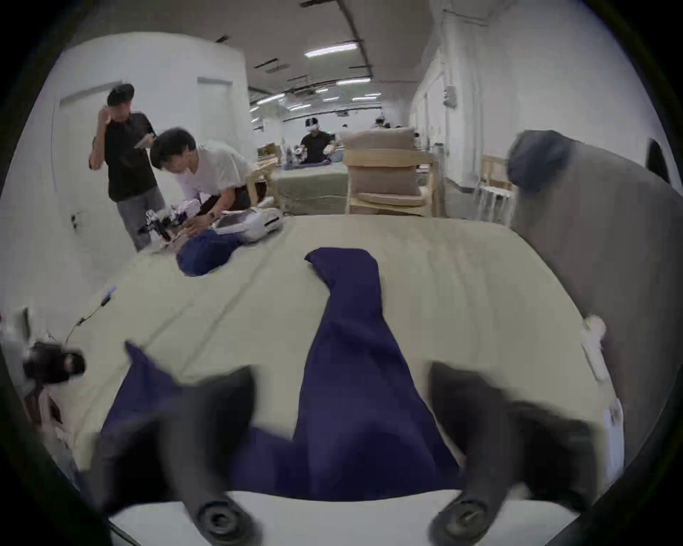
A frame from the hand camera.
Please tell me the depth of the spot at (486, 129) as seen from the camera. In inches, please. 79.4 inches or so.
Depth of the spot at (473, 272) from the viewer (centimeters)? About 41.7 centimeters from the camera.
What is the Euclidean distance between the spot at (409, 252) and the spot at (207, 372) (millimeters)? Approximately 521 millimeters.
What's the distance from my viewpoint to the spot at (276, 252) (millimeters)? Approximately 562 millimeters.
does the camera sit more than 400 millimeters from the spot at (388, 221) yes
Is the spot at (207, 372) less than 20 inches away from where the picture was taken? yes
